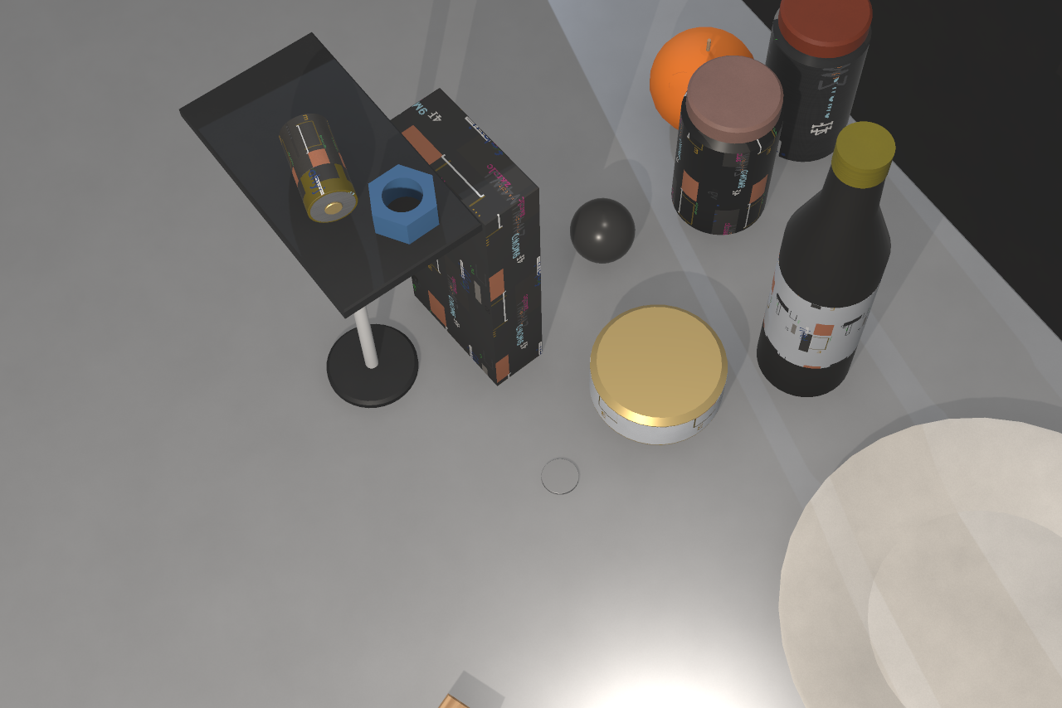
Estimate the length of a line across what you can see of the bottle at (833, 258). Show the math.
True size ≈ 5.8 cm
Endpoints: (782, 242), (882, 275)
Size in pixels = √((882 − 782)² + (275 − 242)²) = 105 px
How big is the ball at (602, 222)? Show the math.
True size ≈ 4.2 cm
Endpoints: (602, 198), (602, 263)
Size in pixels = 263 − 198 = 65 px
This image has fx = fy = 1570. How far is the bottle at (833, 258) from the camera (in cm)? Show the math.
Depth = focal length × true size ÷ size in pixels = 1570 × 5.8 ÷ 105 = 86.7 cm
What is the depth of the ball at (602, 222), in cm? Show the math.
Depth = focal length × true size ÷ size in pixels = 1570 × 4.2 ÷ 65 = 101.4 cm
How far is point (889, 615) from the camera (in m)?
0.922
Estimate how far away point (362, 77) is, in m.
1.116
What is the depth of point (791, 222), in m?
0.882
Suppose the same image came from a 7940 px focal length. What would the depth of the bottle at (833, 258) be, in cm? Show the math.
Depth = focal length × true size ÷ size in pixels = 7940 × 5.8 ÷ 105 = 438.6 cm
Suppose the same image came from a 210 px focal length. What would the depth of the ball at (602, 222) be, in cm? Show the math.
Depth = focal length × true size ÷ size in pixels = 210 × 4.2 ÷ 65 = 13.6 cm
